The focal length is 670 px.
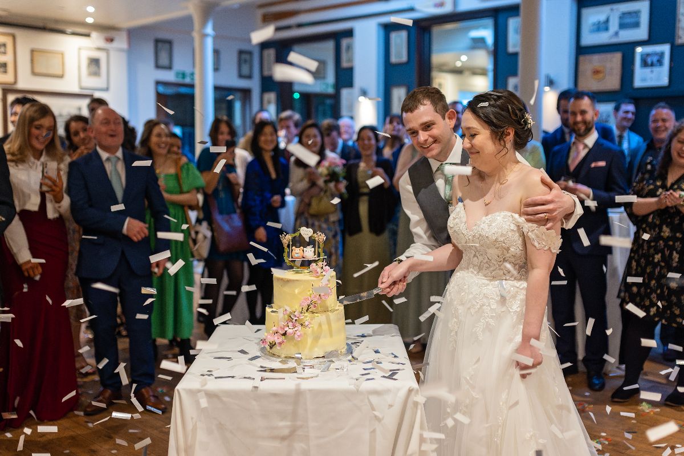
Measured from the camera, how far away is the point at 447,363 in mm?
2533

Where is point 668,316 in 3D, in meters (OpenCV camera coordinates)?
(1.94, 0.53, 4.00)

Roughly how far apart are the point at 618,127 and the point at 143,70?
902 cm

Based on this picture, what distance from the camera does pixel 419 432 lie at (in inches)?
86.1

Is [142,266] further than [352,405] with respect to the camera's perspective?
Yes

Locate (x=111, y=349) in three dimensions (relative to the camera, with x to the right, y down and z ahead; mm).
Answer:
(-1371, 724, 4012)

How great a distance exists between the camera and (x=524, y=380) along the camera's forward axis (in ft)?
7.47

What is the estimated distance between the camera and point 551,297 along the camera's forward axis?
465cm

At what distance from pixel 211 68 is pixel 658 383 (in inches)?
302

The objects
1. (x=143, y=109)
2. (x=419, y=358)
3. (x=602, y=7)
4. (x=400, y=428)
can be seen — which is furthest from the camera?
(x=143, y=109)

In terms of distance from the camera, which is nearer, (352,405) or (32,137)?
(352,405)

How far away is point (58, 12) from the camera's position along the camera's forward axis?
1110cm

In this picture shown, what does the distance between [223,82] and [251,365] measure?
11676 millimetres

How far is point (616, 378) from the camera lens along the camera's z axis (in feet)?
15.3

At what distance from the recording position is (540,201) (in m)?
2.25

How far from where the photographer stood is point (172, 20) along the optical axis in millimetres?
12766

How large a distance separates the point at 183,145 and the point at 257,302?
28.4ft

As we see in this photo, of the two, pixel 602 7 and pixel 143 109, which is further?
pixel 143 109

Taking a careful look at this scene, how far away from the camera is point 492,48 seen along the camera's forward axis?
1013 cm

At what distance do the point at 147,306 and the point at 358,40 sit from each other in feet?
27.6

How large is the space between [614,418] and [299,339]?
2374 mm

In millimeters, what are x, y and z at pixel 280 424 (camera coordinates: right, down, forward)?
(-202, 651, 2229)

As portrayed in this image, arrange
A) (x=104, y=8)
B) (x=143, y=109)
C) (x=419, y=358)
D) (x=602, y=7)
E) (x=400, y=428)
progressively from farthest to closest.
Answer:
(x=143, y=109), (x=104, y=8), (x=602, y=7), (x=419, y=358), (x=400, y=428)
